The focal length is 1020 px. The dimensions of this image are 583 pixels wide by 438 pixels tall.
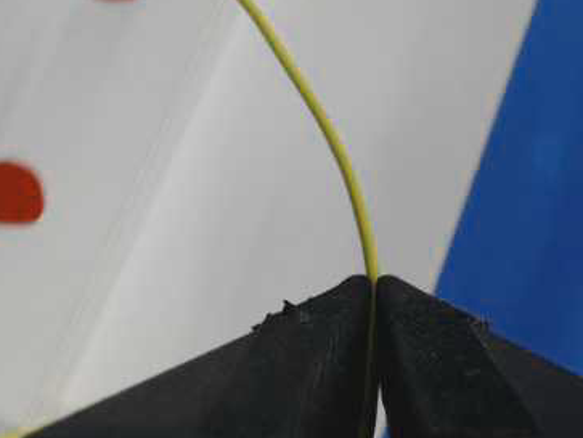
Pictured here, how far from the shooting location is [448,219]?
286mm

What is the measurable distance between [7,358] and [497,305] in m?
0.14

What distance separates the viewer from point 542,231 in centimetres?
30.0

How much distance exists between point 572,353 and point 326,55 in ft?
0.37

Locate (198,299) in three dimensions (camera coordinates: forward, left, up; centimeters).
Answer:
(26.8, 2.4, -2.1)

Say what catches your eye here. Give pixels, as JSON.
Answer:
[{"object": "solder", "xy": [331, 135]}]

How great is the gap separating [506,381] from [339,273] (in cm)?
18.2

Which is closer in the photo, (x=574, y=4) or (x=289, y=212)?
(x=289, y=212)

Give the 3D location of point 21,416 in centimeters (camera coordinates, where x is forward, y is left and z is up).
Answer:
(23.5, 6.1, -4.5)

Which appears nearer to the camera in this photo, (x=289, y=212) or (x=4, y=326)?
(x=4, y=326)

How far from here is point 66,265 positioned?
0.794ft

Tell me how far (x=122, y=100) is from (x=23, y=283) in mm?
50

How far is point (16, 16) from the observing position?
24.8 cm

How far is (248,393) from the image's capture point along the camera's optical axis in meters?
0.09

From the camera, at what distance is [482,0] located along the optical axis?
0.30m

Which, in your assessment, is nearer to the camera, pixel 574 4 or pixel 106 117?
pixel 106 117

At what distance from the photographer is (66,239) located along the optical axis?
243 mm

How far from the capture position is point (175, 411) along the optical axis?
84 millimetres
